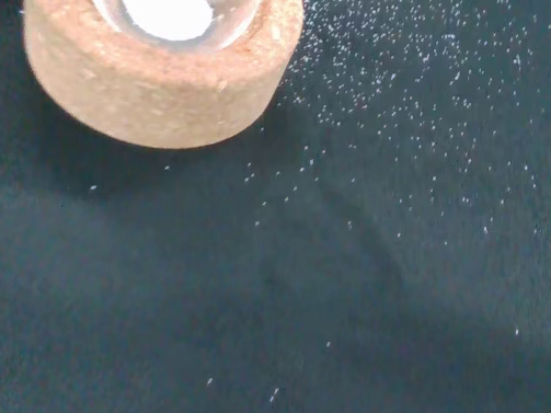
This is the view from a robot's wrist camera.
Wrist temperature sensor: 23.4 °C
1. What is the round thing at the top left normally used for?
It is normally used to hold a rounded vessel steady and upright.
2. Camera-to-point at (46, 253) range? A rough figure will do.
I'd estimate 7 in.
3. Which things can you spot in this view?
cork ring, clear container, white material, dark surface
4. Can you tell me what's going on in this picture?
A cork ring holding a clear container with something white inside sits on a dark surface scattered with tiny white specks.
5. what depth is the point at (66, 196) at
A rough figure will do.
About 7 in.
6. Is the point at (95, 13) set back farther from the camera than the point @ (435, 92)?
nope
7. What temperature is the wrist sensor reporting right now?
23.4 °C
